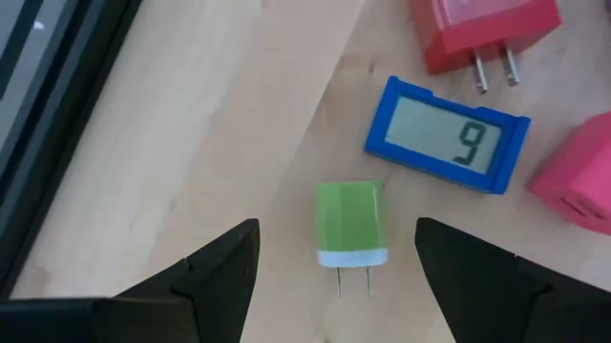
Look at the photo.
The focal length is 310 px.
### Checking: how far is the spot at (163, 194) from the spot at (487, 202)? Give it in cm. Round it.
16

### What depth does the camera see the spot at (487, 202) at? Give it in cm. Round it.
14

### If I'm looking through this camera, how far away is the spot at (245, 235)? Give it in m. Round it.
0.09

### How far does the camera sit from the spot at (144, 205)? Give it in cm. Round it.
16

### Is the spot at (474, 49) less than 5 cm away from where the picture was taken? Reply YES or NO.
NO

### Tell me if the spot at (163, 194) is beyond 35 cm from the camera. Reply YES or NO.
NO

